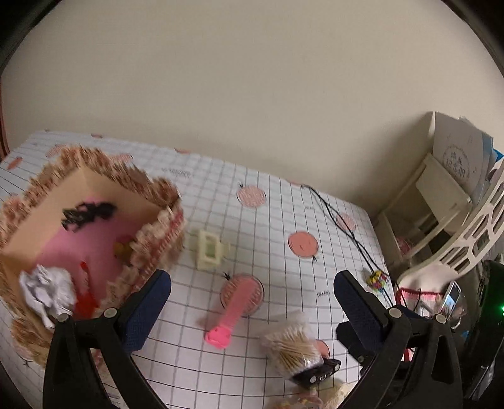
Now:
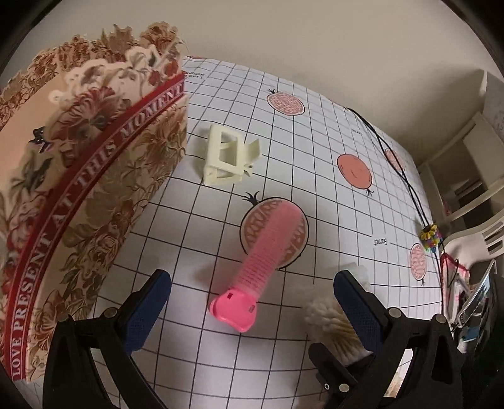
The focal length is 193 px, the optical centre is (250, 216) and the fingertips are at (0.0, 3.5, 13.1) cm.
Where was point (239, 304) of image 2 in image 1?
[222, 335]
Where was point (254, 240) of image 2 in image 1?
[228, 300]
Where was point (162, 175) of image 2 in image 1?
[173, 264]
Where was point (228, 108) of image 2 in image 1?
[209, 207]
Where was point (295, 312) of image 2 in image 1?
[256, 341]
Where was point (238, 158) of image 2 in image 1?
[217, 252]
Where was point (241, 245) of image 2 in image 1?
[221, 304]
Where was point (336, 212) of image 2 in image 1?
[285, 278]
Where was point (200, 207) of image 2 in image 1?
[196, 283]
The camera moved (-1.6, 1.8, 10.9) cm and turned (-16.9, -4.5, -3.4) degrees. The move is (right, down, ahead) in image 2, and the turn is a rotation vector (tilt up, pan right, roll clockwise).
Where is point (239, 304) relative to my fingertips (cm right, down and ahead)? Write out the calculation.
Same point in image 1: (222, 335)
Lens distortion: too large to triangulate
Depth ≈ 11.2 cm
Right of the camera ≈ -0.7 cm
Down from the camera ≈ 5.5 cm
Offset = (right, down, depth) - fingertips = (-0.7, 5.5, 11.2) - (0.0, 3.5, 13.1) = (-0.7, 2.0, -1.9) cm
Would closing now pinch that exact spot? maybe
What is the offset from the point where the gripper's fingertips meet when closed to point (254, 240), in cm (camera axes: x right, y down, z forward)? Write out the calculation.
Same point in image 1: (228, 300)
Lens distortion: too large to triangulate
Depth ≈ 14.8 cm
Right of the camera = (x - centre x) · depth / focal length = (254 - 250) · 14.8 / 193 = 0.3 cm
Down from the camera = (y - centre y) · depth / focal length = (240 - 216) · 14.8 / 193 = 1.8 cm
Offset = (right, down, depth) - fingertips = (0.3, 1.8, 14.8) - (0.0, 3.5, 13.1) = (0.3, -1.7, 1.7) cm
Would closing now pinch that exact spot? no
